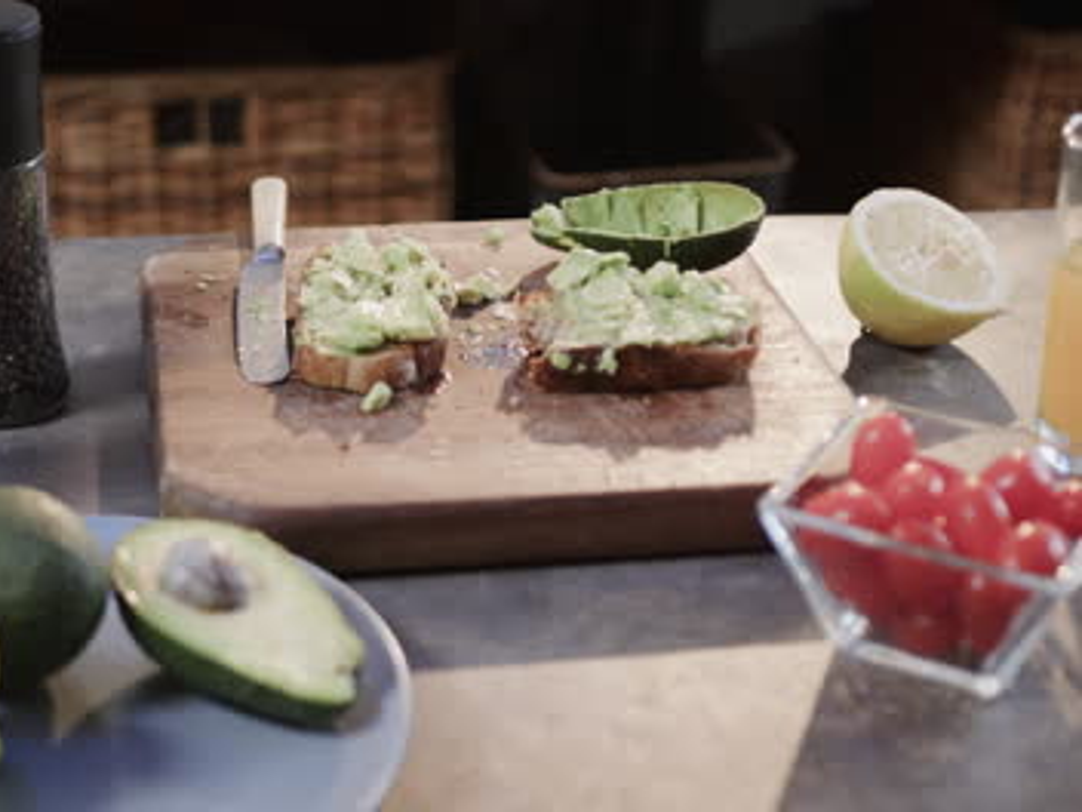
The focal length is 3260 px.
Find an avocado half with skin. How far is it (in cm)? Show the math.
Location: (238, 619)
Endpoints: (121, 542), (355, 696)
Span in pixels = sqrt((355 - 121)^2 + (696 - 542)^2) = 280 px
Actual span ≈ 11.0 cm
Depth = focal length * actual span / span in pixels = 3260 * 11.0 / 280 = 128.1 cm
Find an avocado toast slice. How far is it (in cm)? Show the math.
Location: (637, 327)
Endpoints: (530, 321), (757, 333)
Span in pixels = sqrt((757 - 530)^2 + (333 - 321)^2) = 227 px
Actual span ≈ 10.6 cm
Depth = focal length * actual span / span in pixels = 3260 * 10.6 / 227 = 152.2 cm
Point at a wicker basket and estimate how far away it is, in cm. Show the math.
Location: (247, 139)
Endpoints: (50, 155), (450, 136)
Span in pixels = sqrt((450 - 50)^2 + (155 - 136)^2) = 400 px
Actual span ≈ 29.0 cm
Depth = focal length * actual span / span in pixels = 3260 * 29.0 / 400 = 236.3 cm
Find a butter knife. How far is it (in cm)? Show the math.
Location: (265, 290)
Endpoints: (259, 382), (268, 179)
Span in pixels = sqrt((268 - 259)^2 + (382 - 179)^2) = 203 px
Actual span ≈ 9.8 cm
Depth = focal length * actual span / span in pixels = 3260 * 9.8 / 203 = 157.4 cm
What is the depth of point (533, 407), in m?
1.503
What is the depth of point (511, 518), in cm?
142.4
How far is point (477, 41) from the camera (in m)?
2.794
